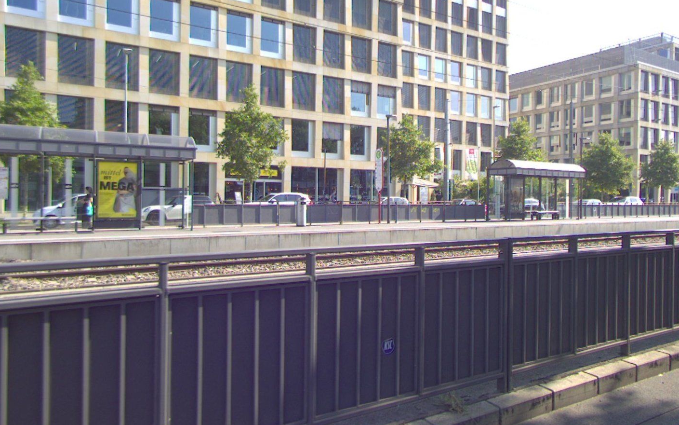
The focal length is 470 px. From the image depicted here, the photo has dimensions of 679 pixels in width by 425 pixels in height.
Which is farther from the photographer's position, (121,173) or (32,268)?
(121,173)

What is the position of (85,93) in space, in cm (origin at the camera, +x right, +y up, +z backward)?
(-1659, 746, -3092)

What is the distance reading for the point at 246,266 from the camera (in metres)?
10.1

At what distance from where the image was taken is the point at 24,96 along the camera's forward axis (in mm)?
23217

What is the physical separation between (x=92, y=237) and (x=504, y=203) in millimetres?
19933

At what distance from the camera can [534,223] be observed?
777 inches

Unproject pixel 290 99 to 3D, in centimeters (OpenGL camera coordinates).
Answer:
(-399, 883, -3829)

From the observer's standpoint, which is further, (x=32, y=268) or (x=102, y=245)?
(x=102, y=245)

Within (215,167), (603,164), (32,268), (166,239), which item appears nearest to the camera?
(32,268)

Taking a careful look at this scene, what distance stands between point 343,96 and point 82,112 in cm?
1995

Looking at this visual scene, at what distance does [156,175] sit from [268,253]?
6.99 meters

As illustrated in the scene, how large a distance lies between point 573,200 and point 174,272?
2551 cm

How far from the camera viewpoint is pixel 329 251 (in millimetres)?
12062

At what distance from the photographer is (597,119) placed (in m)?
68.5

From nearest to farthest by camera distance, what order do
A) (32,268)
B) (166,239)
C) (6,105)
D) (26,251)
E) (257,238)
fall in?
(32,268)
(26,251)
(166,239)
(257,238)
(6,105)

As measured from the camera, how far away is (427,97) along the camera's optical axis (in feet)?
195

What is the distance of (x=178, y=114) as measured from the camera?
3361 centimetres

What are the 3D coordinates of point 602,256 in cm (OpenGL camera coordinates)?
(480, -77, -866)

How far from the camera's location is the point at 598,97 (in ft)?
223

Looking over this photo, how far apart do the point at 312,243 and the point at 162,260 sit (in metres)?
4.56

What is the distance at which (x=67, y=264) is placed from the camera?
33.5 feet

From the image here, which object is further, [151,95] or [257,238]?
[151,95]

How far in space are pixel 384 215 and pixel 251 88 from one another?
45.1 feet
